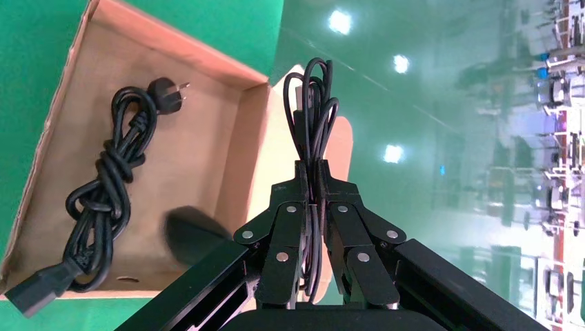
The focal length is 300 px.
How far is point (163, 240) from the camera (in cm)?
29.2
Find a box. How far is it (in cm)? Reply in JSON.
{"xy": [220, 151], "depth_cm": 32.8}
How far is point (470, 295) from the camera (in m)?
0.076
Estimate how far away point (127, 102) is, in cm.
25.6
